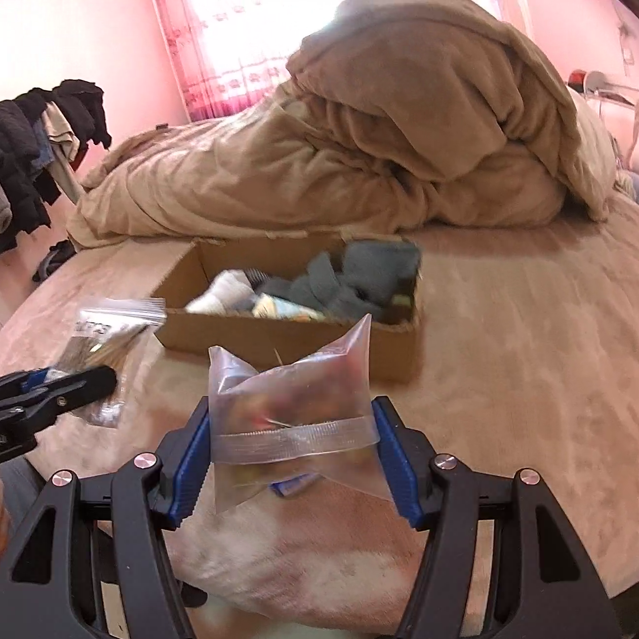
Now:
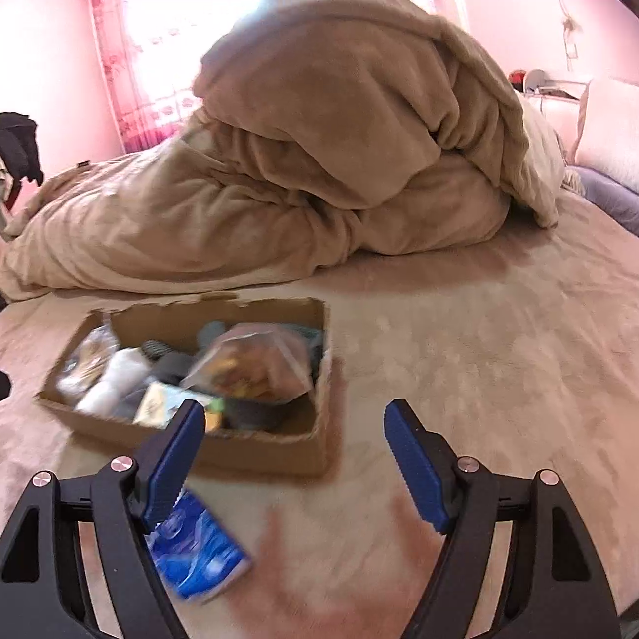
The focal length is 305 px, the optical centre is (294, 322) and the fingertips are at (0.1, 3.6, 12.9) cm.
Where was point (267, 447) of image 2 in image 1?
[375, 335]
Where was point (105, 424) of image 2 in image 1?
[221, 321]
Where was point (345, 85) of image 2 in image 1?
[432, 75]
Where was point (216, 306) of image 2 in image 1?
[321, 240]
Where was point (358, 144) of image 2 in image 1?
[440, 125]
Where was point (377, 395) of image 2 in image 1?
[449, 329]
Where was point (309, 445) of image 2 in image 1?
[408, 336]
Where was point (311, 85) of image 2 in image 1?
[405, 72]
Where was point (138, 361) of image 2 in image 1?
[243, 281]
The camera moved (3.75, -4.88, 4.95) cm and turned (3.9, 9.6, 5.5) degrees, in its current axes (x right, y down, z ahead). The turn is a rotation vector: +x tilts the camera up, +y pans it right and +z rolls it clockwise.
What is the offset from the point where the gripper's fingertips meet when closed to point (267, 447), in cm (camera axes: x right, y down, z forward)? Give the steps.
Same point in image 1: (375, 335)
Lens distortion: too large to triangulate
Depth ~ 16.1 cm
Right of the camera ~ -1.5 cm
Down from the camera ~ 7.0 cm
Offset = (right, down, depth) - fingertips = (-1.5, 7.0, 16.1) - (0.1, 3.6, 12.9) = (-1.6, 3.4, 3.2) cm
Between the fingers? no
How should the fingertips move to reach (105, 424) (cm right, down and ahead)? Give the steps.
Same point in image 1: (221, 321)
Lens distortion: too large to triangulate
Depth ~ 17.8 cm
Right of the camera ~ -13.4 cm
Down from the camera ~ 7.2 cm
Offset = (right, down, depth) - fingertips = (-13.4, 7.2, 17.8) - (0.1, 3.6, 12.9) = (-13.5, 3.6, 4.9) cm
Between the fingers? no
